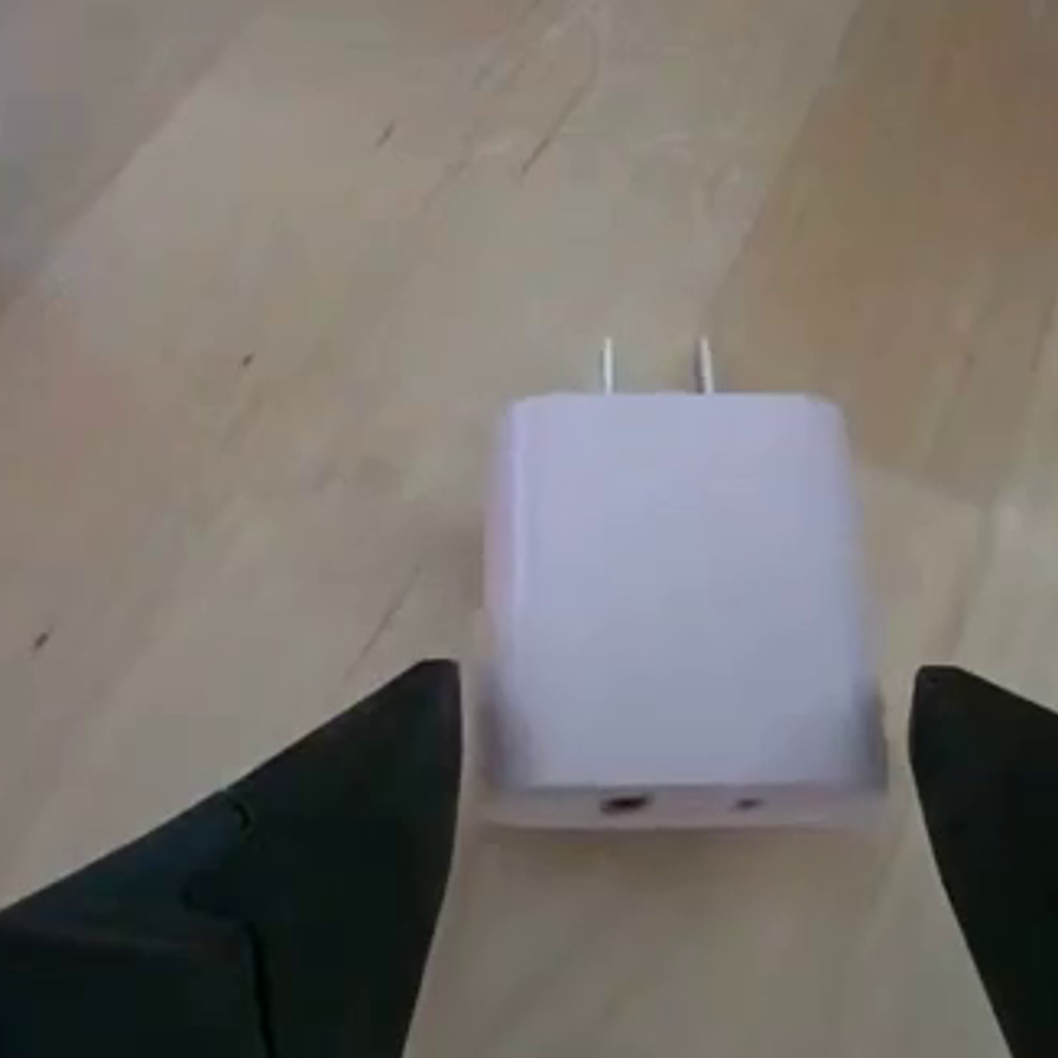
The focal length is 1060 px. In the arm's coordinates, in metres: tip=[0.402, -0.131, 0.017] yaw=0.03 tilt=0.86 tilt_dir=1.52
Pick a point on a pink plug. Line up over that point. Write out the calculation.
Pink plug: pixel (673, 611)
Where the gripper would land: (658, 713)
Gap right in the picture ~ 0.001 m
Gap up in the picture ~ 0.009 m
Picture right, in the arm's axes = (cos(yaw), sin(yaw)) = (cos(0.03), sin(0.03)) = (1.000, 0.030)
Picture up, in the arm's axes = (-sin(yaw), cos(yaw)) = (-0.030, 1.000)
Move = gap right * picture right + gap up * picture up = 0.001 * (1.000, 0.030) + 0.009 * (-0.030, 1.000) = (0.001, 0.009) m
Target = tip + move = (0.402, -0.131) + (0.001, 0.009) = (0.403, -0.122) m
Distance to move = sqrt(0.001**2 + 0.009**2) = 0.009 m
Lined up already (within 0.02 m)? 0.009 < 0.02, so yes
